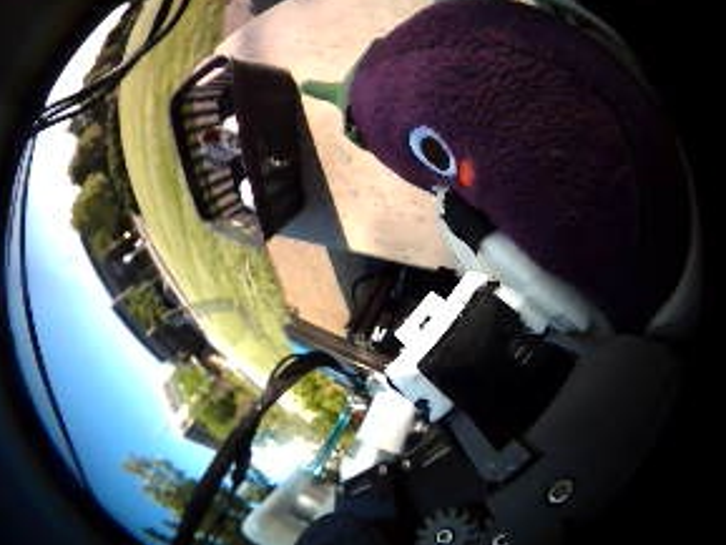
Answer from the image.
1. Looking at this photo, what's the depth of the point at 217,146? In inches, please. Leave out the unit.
11.4
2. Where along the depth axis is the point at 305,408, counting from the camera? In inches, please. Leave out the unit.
66.7
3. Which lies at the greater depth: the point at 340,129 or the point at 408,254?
point at 408,254
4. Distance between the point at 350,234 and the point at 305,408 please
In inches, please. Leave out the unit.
81.1
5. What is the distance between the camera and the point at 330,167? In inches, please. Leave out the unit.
12.8
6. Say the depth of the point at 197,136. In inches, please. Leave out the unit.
11.5
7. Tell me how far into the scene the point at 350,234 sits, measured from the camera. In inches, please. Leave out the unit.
16.3
